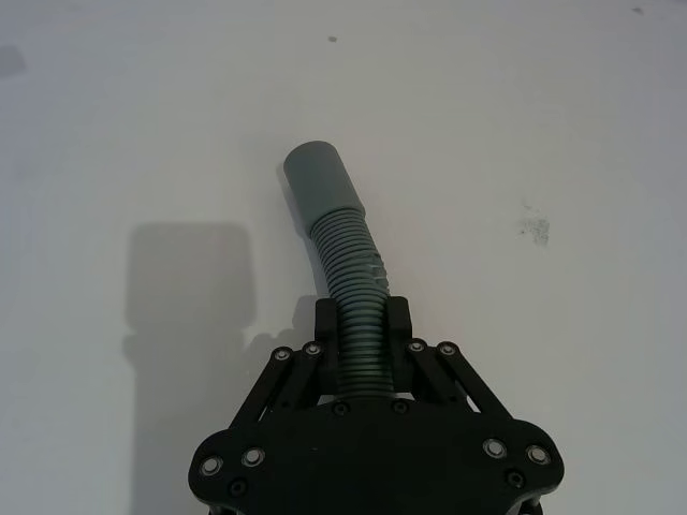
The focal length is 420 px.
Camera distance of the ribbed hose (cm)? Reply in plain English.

Looking through the camera, the ribbed hose is about 16.5cm away.

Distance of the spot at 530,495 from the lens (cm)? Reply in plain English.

In camera coordinates, the spot at 530,495 has a depth of 9.4cm.

